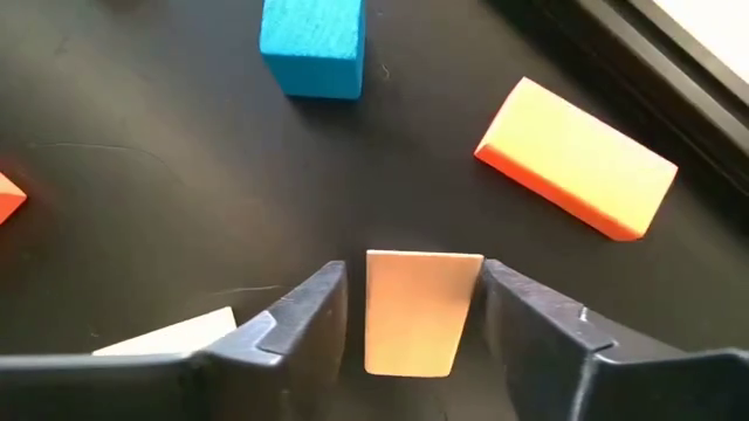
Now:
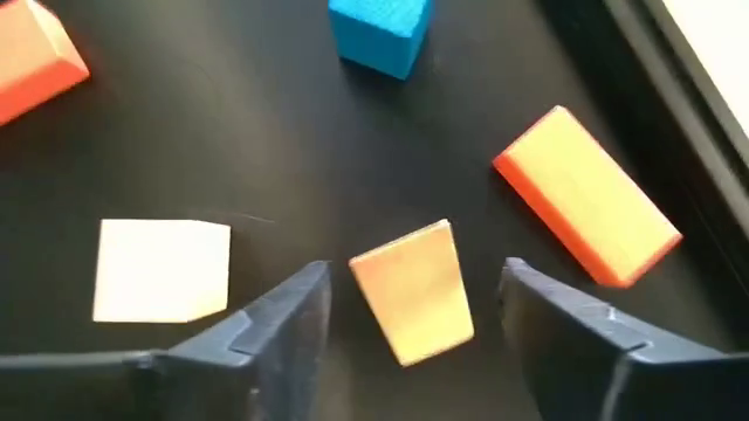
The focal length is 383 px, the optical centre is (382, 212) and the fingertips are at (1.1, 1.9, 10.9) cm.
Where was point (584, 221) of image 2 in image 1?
[580, 185]
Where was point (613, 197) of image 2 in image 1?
[602, 152]
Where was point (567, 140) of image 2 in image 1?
[540, 111]
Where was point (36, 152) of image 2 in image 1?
out of view
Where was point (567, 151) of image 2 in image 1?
[544, 121]
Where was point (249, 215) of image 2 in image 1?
[245, 287]
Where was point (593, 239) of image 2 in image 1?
[594, 199]
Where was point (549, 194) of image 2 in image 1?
[537, 168]
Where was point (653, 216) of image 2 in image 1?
[648, 161]
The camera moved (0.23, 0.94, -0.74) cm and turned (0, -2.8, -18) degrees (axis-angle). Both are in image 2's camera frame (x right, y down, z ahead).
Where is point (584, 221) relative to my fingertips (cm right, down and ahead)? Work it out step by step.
Match in image 1: (580, 185)
Lens distortion: small
Without the rotation = (580, 185) rotated by (0, 2.8, 18) degrees = (603, 251)
Disparity in y = 251 - 221 = 30 px
Pixels from centre = 251 - 212 = 39 px
Depth = (focal length · move down - pixels from centre · move ahead) / disparity = (383 · 0.94 - 39 · (-0.74)) / 30 = (360.02 - (-28.86)) / 30 = 388.88 / 30 = 13.0 cm
Right of the camera = (x - centre x) · depth / focal length = (584 - 382) · 13.0 / 383 = 6.9 cm
Down from the camera = (y - centre y) · depth / focal length = (221 - 212) · 13.0 / 383 = 0.3 cm
Offset = (right, down, depth) - fingertips = (6.9, 0.3, 13.0) - (1.1, 1.9, 10.9) = (5.8, -1.6, 2.1) cm
Would closing now pinch that exact spot? no
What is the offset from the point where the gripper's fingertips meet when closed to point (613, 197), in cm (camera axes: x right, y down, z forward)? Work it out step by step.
Match in image 1: (602, 152)
Lens distortion: small
Without the rotation = (602, 152) rotated by (0, 2.8, 18) degrees = (636, 226)
Disparity in y = 226 - 197 = 29 px
Pixels from centre = 226 - 212 = 14 px
Depth = (focal length · move down - pixels from centre · move ahead) / disparity = (383 · 0.94 - 14 · (-0.74)) / 29 = (360.02 - (-10.36)) / 29 = 370.38 / 29 = 12.8 cm
Right of the camera = (x - centre x) · depth / focal length = (613 - 382) · 12.8 / 383 = 7.7 cm
Down from the camera = (y - centre y) · depth / focal length = (197 - 212) · 12.8 / 383 = -0.5 cm
Offset = (right, down, depth) - fingertips = (7.7, -0.5, 12.8) - (1.1, 1.9, 10.9) = (6.6, -2.4, 1.9) cm
Would closing now pinch that exact spot? no
